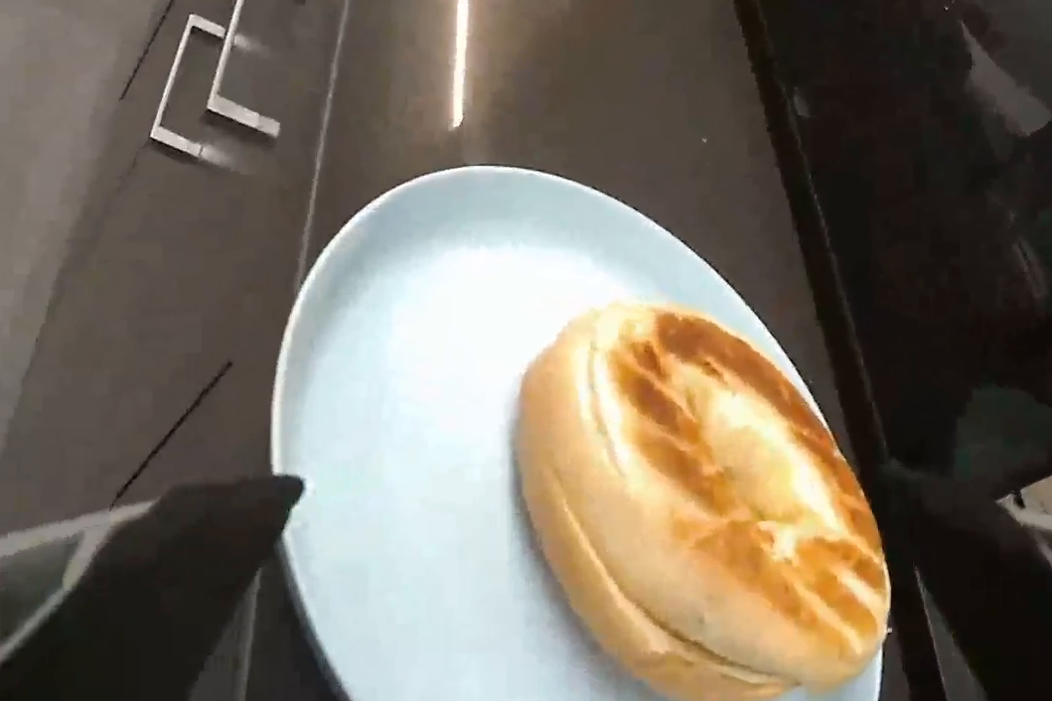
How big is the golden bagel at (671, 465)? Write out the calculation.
True size ≈ 9.9 cm
Opposite edges: (589, 310), (791, 691)
Apparent size = √((791 - 589)² + (691 - 310)²) = 431 px
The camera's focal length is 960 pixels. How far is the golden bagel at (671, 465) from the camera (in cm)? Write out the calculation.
Distance = focal length × true size / apparent size = 960 × 9.9 / 431 = 22.1 cm
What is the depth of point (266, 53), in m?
0.401
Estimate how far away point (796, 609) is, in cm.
21.2
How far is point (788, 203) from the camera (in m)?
0.411
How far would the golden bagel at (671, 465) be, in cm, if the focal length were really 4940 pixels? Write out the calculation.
Distance = focal length × true size / apparent size = 4940 × 9.9 / 431 = 113.5 cm
